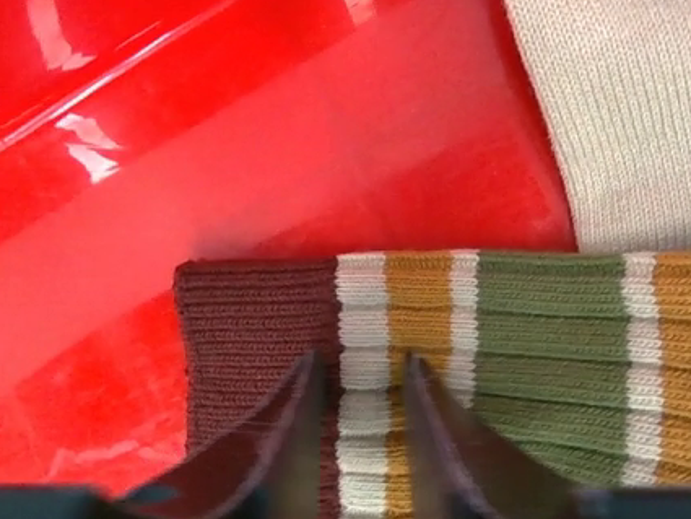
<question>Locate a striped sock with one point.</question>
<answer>column 568, row 363</answer>
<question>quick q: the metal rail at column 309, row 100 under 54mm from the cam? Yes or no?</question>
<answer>I don't see a metal rail.</answer>
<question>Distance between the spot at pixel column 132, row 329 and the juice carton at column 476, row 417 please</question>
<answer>I can't spot any juice carton.</answer>
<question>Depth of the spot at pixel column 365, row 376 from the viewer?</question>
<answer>146mm</answer>
